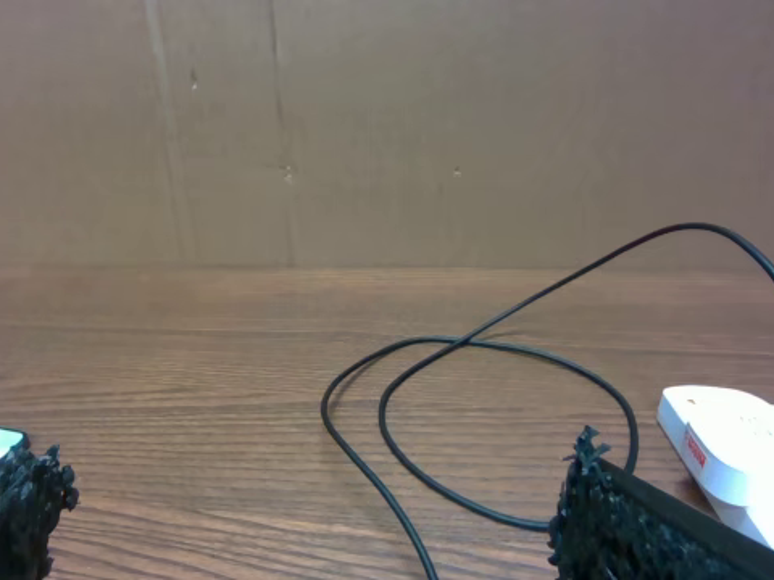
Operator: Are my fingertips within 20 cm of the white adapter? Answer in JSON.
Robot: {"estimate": false}
